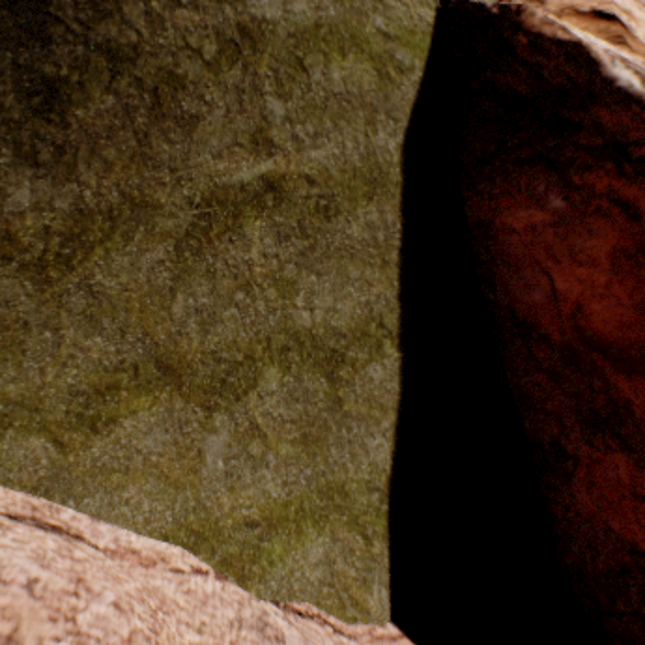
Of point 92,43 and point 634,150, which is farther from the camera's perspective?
point 634,150

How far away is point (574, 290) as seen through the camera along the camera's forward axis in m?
15.0

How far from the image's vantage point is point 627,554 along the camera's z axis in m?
15.0

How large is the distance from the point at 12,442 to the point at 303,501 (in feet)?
20.0

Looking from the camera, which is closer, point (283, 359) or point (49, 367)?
point (49, 367)

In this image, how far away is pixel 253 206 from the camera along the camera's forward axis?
13636 mm

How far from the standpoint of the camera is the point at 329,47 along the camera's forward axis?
14.6 meters

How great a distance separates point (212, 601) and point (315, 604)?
2.36 meters

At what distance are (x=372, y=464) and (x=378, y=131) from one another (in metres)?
8.20

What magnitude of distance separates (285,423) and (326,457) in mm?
1209

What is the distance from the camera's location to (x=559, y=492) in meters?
16.0

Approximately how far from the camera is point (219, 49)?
13503 millimetres

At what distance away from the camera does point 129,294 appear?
12369mm

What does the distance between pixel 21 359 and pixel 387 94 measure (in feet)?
36.1

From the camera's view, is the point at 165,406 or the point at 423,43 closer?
the point at 165,406

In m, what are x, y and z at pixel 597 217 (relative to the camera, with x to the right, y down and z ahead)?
(6.35, -2.54, 14.75)

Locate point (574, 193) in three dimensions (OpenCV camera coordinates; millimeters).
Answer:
(5990, -3188, 15019)

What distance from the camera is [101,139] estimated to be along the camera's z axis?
12.6m

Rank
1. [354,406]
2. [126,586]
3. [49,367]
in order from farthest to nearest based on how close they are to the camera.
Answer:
[354,406], [49,367], [126,586]

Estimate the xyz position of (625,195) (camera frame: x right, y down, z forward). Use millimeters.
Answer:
(6900, -3019, 14536)

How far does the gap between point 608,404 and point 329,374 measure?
6.83m

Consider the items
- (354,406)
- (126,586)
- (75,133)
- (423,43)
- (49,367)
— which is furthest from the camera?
(423,43)

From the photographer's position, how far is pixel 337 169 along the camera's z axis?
1461cm
